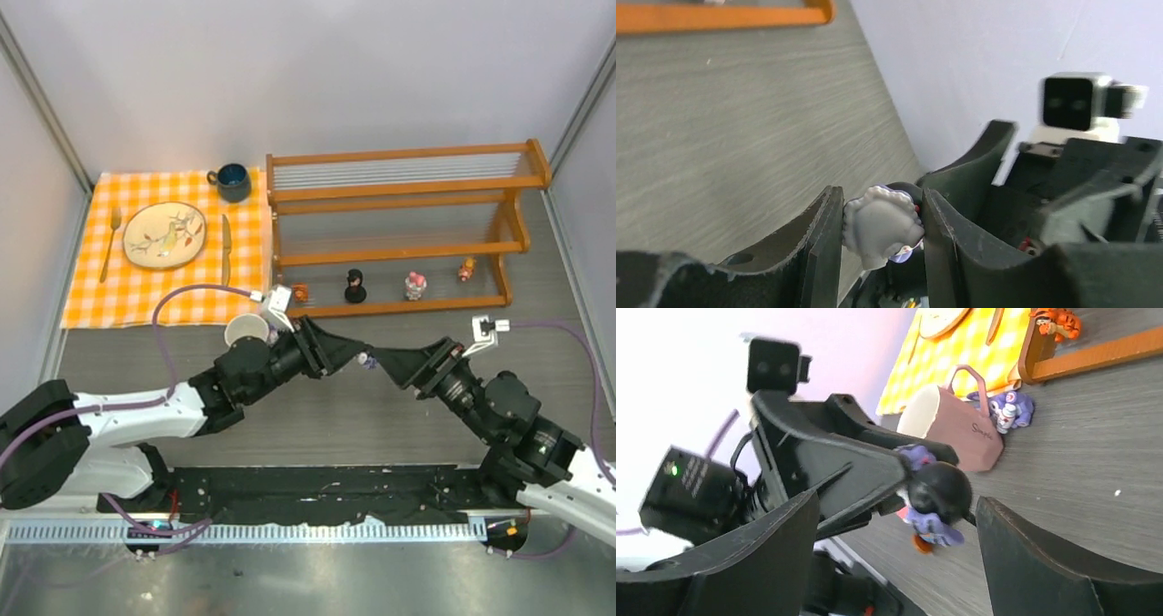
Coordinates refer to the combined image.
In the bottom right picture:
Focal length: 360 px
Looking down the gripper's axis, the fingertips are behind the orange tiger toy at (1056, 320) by 251 millimeters.
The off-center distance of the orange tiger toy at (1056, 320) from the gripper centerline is 153 millimeters to the right.
